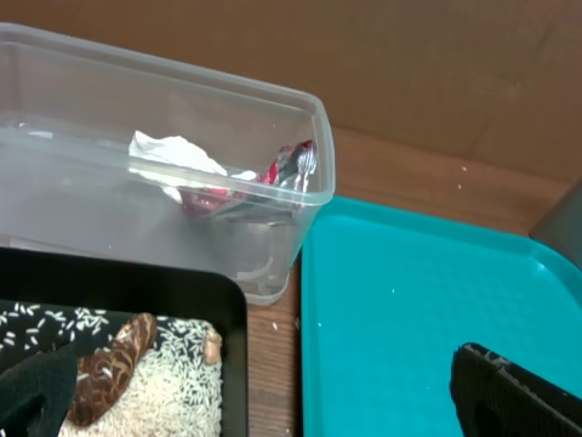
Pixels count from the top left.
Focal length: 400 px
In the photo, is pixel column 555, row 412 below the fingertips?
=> Yes.
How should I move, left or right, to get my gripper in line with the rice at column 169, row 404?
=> Left.
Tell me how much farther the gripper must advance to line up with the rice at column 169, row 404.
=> 0.085 m.
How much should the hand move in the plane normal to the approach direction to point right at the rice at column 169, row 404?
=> 0.055 m to the left, then 0.123 m down.
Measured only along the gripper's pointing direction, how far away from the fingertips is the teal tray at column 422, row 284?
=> 0.229 m.
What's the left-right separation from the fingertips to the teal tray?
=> 0.145 m to the right.
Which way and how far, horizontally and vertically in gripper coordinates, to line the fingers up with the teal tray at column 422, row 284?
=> 0.145 m to the right, then 0.141 m down.
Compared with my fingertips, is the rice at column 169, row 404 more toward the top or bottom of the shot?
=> Bottom.
